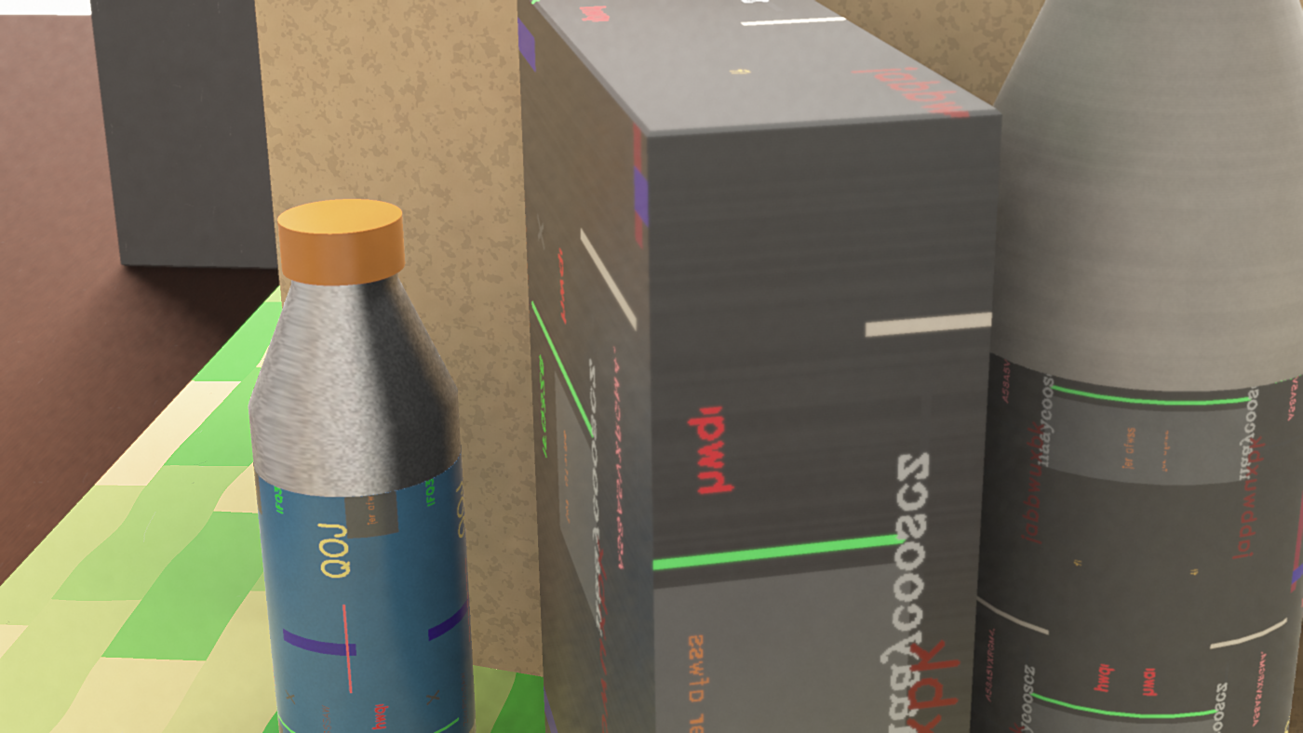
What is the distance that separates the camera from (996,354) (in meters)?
0.38

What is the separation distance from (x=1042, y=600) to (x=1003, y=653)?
1.8 centimetres

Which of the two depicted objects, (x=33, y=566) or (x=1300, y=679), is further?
(x=33, y=566)

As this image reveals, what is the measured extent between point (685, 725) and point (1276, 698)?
135 mm

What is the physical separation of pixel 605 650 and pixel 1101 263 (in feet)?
0.43

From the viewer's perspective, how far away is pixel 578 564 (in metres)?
0.43

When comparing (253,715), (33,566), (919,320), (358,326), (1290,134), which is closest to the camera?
(919,320)

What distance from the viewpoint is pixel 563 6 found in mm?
417

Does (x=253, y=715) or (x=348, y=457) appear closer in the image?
(x=348, y=457)

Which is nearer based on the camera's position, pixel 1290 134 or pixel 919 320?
pixel 919 320

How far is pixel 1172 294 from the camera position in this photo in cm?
35.5

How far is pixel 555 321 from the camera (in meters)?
0.43

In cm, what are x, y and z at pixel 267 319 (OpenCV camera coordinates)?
(-17.5, -2.1, 86.3)

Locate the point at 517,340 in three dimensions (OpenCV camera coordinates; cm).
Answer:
(-3.7, -0.7, 52.3)

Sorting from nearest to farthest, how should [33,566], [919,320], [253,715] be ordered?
[919,320] < [253,715] < [33,566]

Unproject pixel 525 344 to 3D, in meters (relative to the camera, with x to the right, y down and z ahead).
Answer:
(-0.035, -0.006, 0.523)

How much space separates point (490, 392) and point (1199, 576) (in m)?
0.22

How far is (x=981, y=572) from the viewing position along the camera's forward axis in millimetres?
400

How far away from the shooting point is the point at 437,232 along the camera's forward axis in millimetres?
520

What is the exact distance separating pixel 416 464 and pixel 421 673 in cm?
5.7

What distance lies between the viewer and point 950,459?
0.34m

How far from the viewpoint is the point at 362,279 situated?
0.45m

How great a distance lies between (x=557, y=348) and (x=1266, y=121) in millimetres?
164
